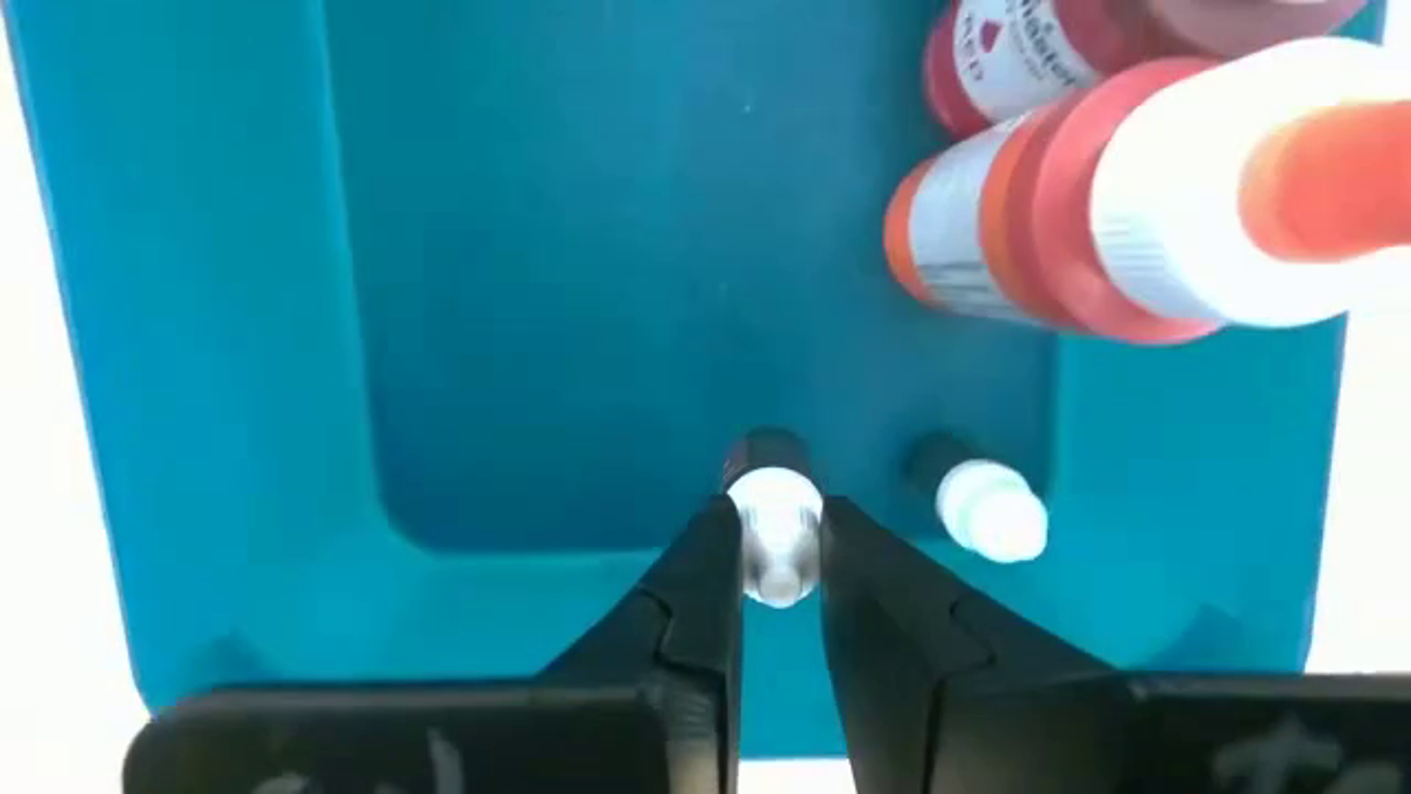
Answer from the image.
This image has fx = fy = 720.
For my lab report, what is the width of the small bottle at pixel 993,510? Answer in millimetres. 17
